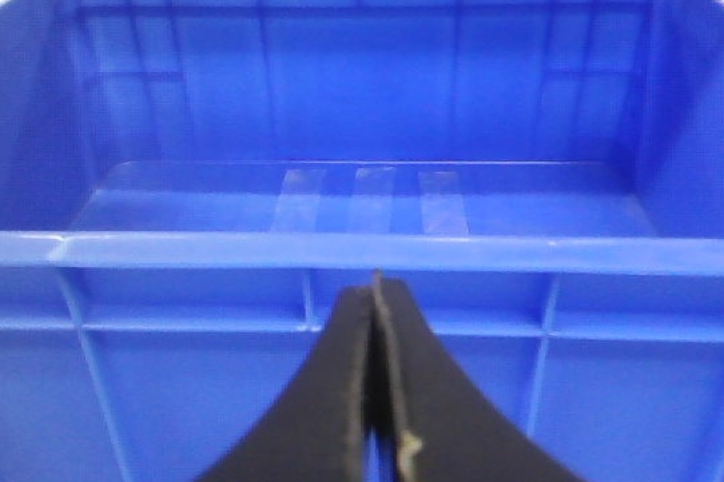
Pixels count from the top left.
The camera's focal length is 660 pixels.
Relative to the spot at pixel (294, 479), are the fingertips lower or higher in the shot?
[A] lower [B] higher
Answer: [B]
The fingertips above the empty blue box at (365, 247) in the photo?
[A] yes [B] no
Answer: [B]
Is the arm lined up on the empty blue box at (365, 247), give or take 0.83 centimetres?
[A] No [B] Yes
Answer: [A]
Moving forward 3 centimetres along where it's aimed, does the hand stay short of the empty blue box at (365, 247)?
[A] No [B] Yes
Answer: [B]
